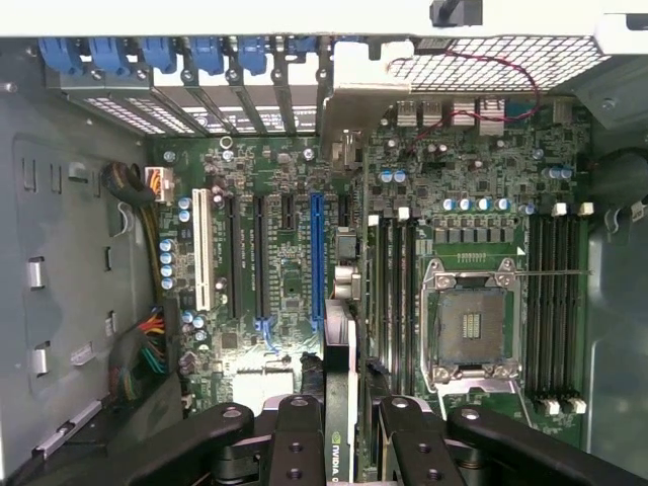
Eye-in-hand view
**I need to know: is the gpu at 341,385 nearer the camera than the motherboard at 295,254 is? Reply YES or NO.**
YES

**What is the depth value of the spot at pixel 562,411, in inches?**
11.6 in

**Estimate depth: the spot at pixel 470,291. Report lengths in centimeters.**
29.8 cm

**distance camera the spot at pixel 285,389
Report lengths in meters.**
0.296 m

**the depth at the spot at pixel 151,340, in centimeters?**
26.5 cm

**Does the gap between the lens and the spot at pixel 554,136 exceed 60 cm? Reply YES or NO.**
NO

